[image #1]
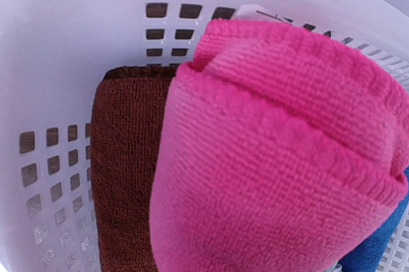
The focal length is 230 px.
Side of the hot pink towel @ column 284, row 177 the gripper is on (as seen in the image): left
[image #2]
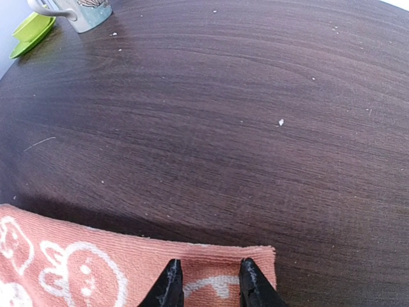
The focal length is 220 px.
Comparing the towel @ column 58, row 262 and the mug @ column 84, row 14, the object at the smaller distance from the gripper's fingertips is the towel.
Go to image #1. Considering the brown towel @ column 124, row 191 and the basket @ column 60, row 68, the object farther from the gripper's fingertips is the basket.
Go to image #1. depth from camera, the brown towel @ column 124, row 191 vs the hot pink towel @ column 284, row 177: farther
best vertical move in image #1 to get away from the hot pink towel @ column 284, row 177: down
